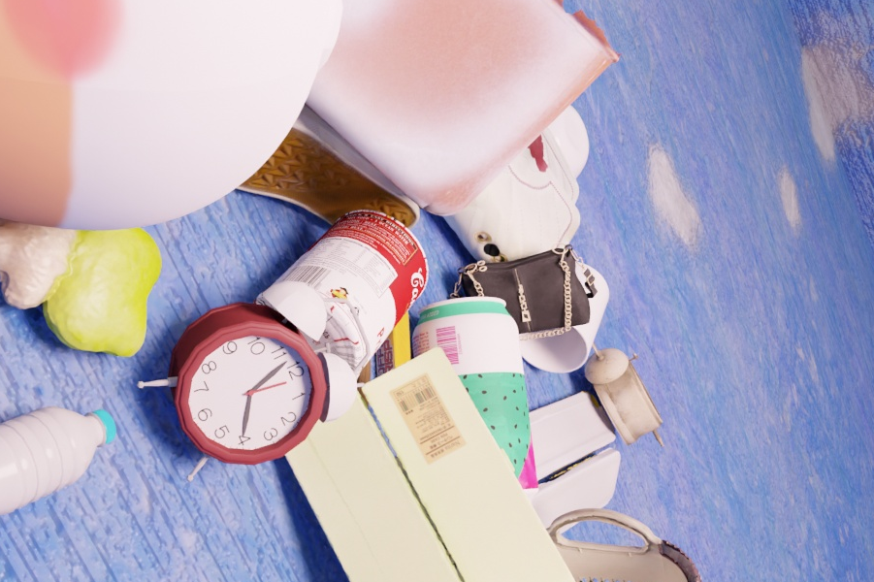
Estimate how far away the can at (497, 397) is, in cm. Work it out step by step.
Edges: (496, 298), (524, 488)
Physical size ≈ 15.8 cm
Size in pixels = √((524 − 496)² + (488 − 298)²) = 192 px
Focal length ≈ 890 px
Distance = focal length × physical size ÷ size in pixels = 890 × 15.8 ÷ 192 = 73.2 cm
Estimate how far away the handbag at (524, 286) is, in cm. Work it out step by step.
Edges: (449, 298), (591, 274)
Physical size ≈ 12.9 cm
Size in pixels = √((591 − 449)² + (298 − 274)²) = 144 px
Distance = focal length × physical size ÷ size in pixels = 890 × 12.9 ÷ 144 = 79.7 cm
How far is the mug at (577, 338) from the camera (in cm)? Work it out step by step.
Edges: (602, 275), (536, 368)
Physical size ≈ 11.3 cm
Size in pixels = √((602 − 536)² + (368 − 275)²) = 114 px
Distance = focal length × physical size ÷ size in pixels = 890 × 11.3 ÷ 114 = 88.2 cm
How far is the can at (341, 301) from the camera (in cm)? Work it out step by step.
Edges: (401, 223), (307, 340)
Physical size ≈ 10.7 cm
Size in pixels = √((401 − 307)² + (340 − 223)²) = 150 px
Distance = focal length × physical size ÷ size in pixels = 890 × 10.7 ÷ 150 = 63.5 cm
